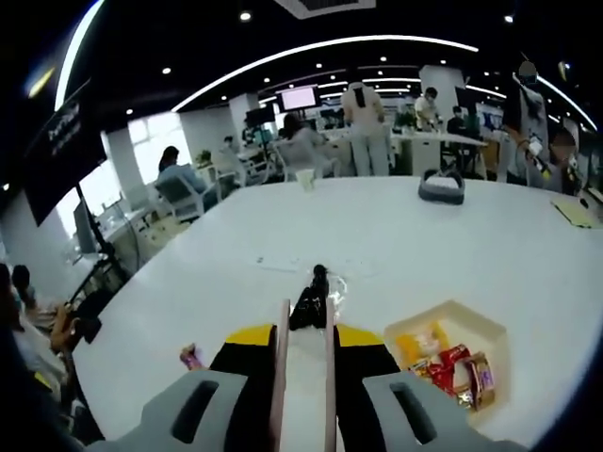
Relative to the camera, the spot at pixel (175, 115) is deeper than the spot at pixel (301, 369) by 140.9 inches.
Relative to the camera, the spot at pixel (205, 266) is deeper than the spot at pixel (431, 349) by 11.7 inches.
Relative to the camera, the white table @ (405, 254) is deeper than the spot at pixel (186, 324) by 2.4 inches.
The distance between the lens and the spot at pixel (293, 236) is 21.1 inches.
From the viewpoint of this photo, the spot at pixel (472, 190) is 22.6 inches away.
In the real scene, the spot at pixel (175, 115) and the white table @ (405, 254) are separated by 232.0 inches, point to point.
